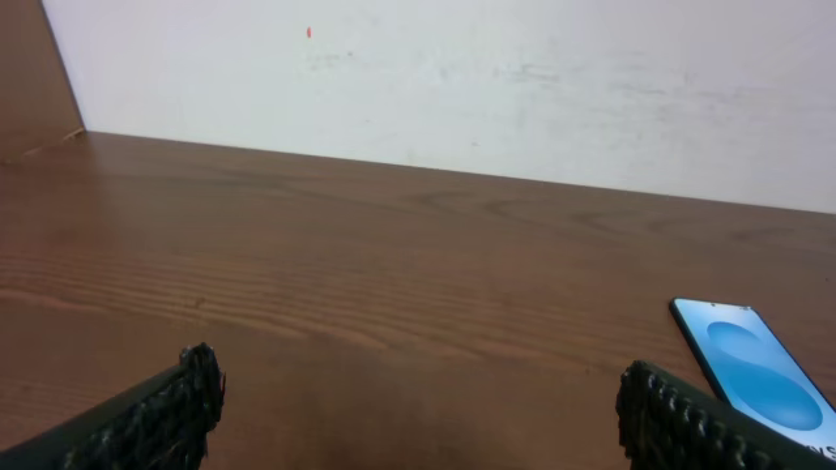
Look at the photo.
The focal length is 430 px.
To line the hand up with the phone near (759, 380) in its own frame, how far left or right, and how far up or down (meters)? right by 0.248 m, then down by 0.158 m
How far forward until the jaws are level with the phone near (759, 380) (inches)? around 6.2 in
